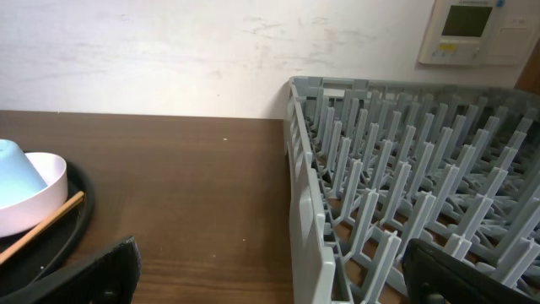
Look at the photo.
Prompt: I want to know the distance between the gripper fingertips and the light blue cup. I need it in centimeters.
Response: 34.6

